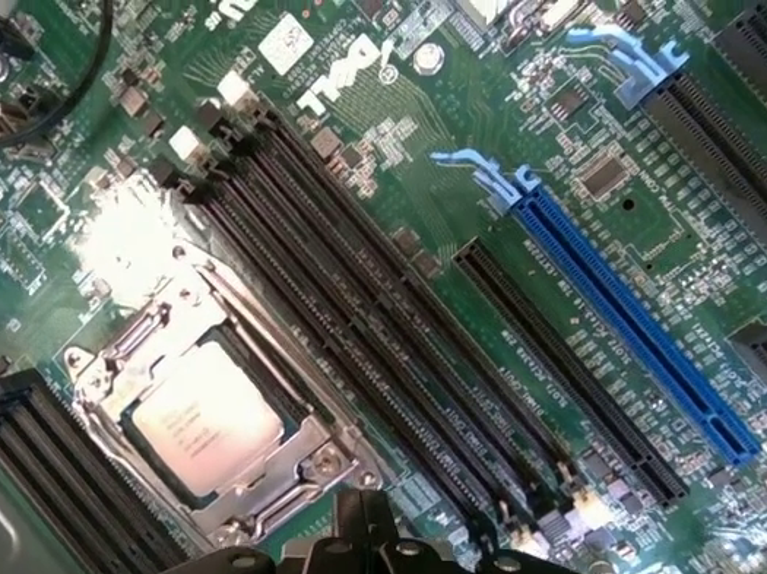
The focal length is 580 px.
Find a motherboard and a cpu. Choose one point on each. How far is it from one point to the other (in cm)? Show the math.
Motherboard: pixel (136, 234), depth ≈ 18.8 cm
Cpu: pixel (203, 422), depth ≈ 18.5 cm
Offset in the image plane ≈ 6.5 cm
Depth offset = 18.8 - 18.5 = 0.3 cm
Total distance = √(offset in the image plane² + depth offset²) = √(6.5² + 0.3²) = 6.5 cm
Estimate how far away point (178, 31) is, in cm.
17.3
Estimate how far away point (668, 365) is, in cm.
14.7
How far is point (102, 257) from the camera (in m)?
0.193
